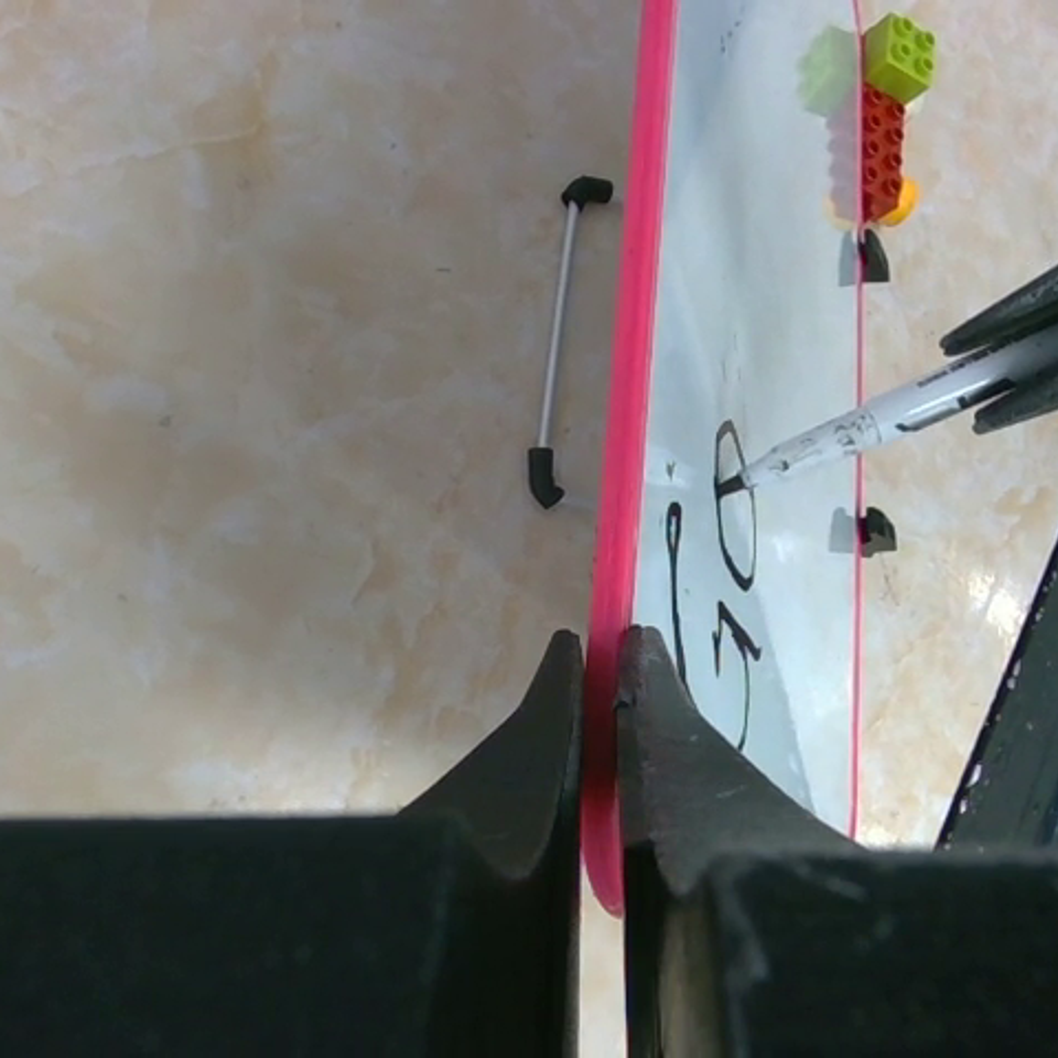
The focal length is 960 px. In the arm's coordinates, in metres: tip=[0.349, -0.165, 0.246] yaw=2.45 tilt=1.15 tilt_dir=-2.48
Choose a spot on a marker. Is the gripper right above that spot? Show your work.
Marker: at (986, 373)
Where the gripper would land: (338, 713)
Error right in the picture ≈ 0.078 m
Error up in the picture ≈ 0.058 m
Picture right, in the arm's axes = (cos(yaw), sin(yaw)) = (cos(2.45), sin(2.45)) = (-0.770, 0.638)
Picture up, in the arm's axes = (-sin(yaw), cos(yaw)) = (-0.638, -0.770)
Move = error right × picture right + error up × picture up = 0.078 × (-0.770, 0.638) + 0.058 × (-0.638, -0.770) = (-0.097, 0.005) m
Target = tip + move = (0.349, -0.165) + (-0.097, 0.005) = (0.252, -0.160) m
Distance to move = √((-0.097)² + 0.005²) = 0.097 m
Lined up (within 0.02 m)? 0.097 ≥ 0.02, so no
